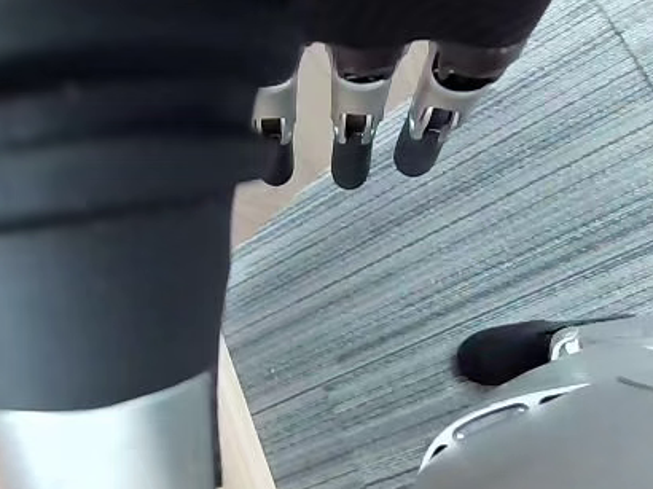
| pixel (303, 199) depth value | 0.671 meters |
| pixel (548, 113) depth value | 0.594 meters |
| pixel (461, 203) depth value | 0.604 meters |
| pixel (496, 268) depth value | 0.578 meters |
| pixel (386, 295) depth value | 0.608 meters |
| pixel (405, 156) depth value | 0.178 meters |
